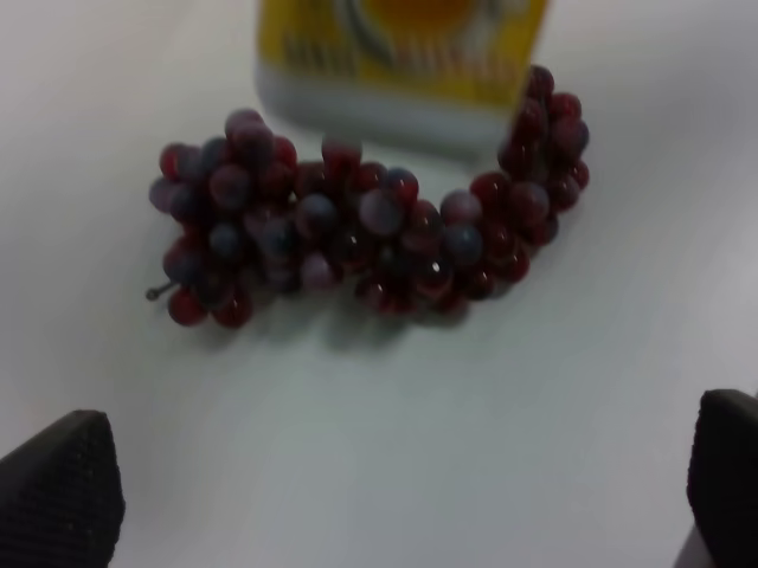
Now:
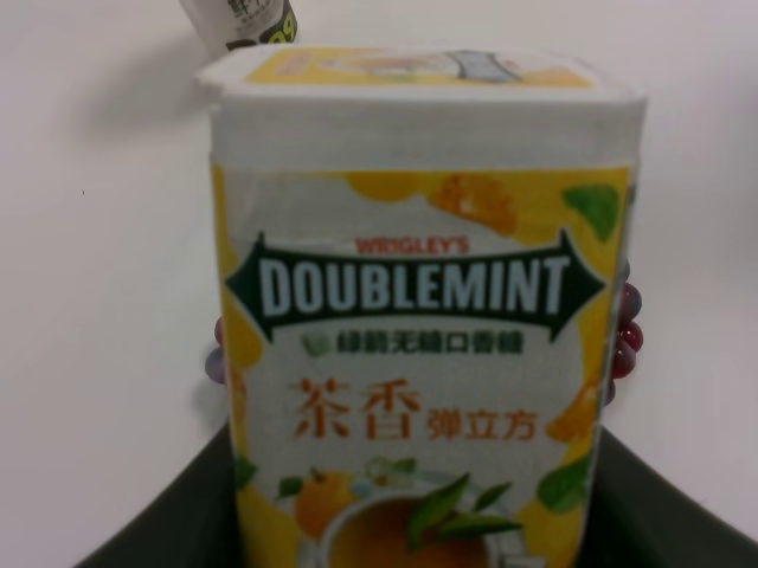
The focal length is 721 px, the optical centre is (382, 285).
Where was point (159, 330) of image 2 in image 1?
[106, 169]
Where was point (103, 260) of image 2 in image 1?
[50, 99]
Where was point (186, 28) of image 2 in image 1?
out of view
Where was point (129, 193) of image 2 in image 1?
[77, 32]
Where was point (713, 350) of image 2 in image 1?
[658, 195]
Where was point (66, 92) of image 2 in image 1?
out of view
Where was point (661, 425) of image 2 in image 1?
[602, 265]
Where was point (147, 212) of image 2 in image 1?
[95, 51]
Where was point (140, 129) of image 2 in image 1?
out of view
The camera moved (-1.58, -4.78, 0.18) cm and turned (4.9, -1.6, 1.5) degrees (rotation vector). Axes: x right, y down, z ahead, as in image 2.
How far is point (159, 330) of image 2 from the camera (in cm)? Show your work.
In image 1: (106, 169)
Lens distortion: small
Corrected for the turn = (106, 169) rotated by (-4.9, 1.6, -1.5) degrees = (129, 239)
Parallax in y = 239 - 330 = -91 px
Pixels from centre = 239 - 285 = -46 px
Depth = (focal length * move down - pixels from centre * move ahead) / parallax = (721 * (-4.78) - (-46) * 0.18) / (-91) = (-3446.38 - (-8.28)) / (-91) = -3438.1 / (-91) = 37.8 cm
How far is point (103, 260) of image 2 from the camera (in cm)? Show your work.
In image 1: (50, 99)
Lens distortion: small
Corrected for the turn = (50, 99) rotated by (-4.9, 1.6, -1.5) degrees = (76, 174)
Parallax in y = 174 - 260 = -86 px
Pixels from centre = 174 - 285 = -111 px
Depth = (focal length * move down - pixels from centre * move ahead) / parallax = (721 * (-4.78) - (-111) * 0.18) / (-86) = (-3446.38 - (-19.98)) / (-86) = -3426.4 / (-86) = 39.8 cm
